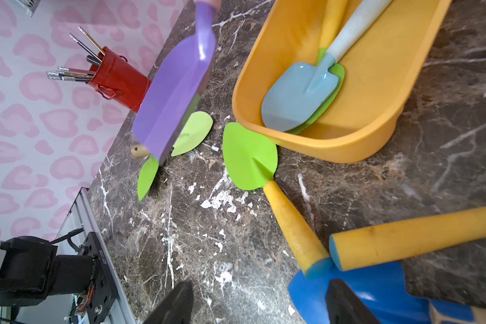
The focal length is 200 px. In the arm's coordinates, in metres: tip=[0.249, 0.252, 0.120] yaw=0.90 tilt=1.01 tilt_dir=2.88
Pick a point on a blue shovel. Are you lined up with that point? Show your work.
Blue shovel: pixel (405, 313)
Going straight down, the gripper lands at: (319, 287)
Error right in the picture ≈ 0.058 m
Error up in the picture ≈ -0.012 m
Picture right, in the arm's axes = (cos(yaw), sin(yaw)) = (cos(0.90), sin(0.90)) = (0.622, 0.783)
Picture up, in the arm's axes = (-sin(yaw), cos(yaw)) = (-0.783, 0.622)
Move = error right * picture right + error up * picture up = 0.058 * (0.622, 0.783) + (-0.012) * (-0.783, 0.622) = (0.045, 0.038) m
Goal = tip + move = (0.249, 0.252) + (0.045, 0.038) = (0.294, 0.290) m
Length of the move = sqrt(0.045^2 + 0.038^2) = 0.059 m
Lined up (within 0.02 m)? 0.059 >= 0.02, so no
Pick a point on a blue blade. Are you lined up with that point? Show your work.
Blue blade: pixel (378, 282)
Going straight down, the gripper lands at: (319, 287)
Error right in the picture ≈ 0.045 m
Error up in the picture ≈ 0.005 m
Picture right, in the arm's axes = (cos(yaw), sin(yaw)) = (cos(0.90), sin(0.90)) = (0.622, 0.783)
Picture up, in the arm's axes = (-sin(yaw), cos(yaw)) = (-0.783, 0.622)
Move = error right * picture right + error up * picture up = 0.045 * (0.622, 0.783) + 0.005 * (-0.783, 0.622) = (0.024, 0.038) m
Goal = tip + move = (0.249, 0.252) + (0.024, 0.038) = (0.273, 0.290) m
Length of the move = sqrt(0.024^2 + 0.038^2) = 0.045 m
Lined up (within 0.02 m)? 0.045 >= 0.02, so no
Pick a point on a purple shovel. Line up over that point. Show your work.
Purple shovel: pixel (165, 104)
Going straight down, the gripper lands at: (319, 287)
Error right in the picture ≈ -0.054 m
Error up in the picture ≈ 0.108 m
Picture right, in the arm's axes = (cos(yaw), sin(yaw)) = (cos(0.90), sin(0.90)) = (0.622, 0.783)
Picture up, in the arm's axes = (-sin(yaw), cos(yaw)) = (-0.783, 0.622)
Move = error right * picture right + error up * picture up = -0.054 * (0.622, 0.783) + 0.108 * (-0.783, 0.622) = (-0.118, 0.025) m
Goal = tip + move = (0.249, 0.252) + (-0.118, 0.025) = (0.131, 0.277) m
Length of the move = sqrt((-0.118)^2 + 0.025^2) = 0.121 m
Lined up to begin with (within 0.02 m)? 0.121 >= 0.02, so no
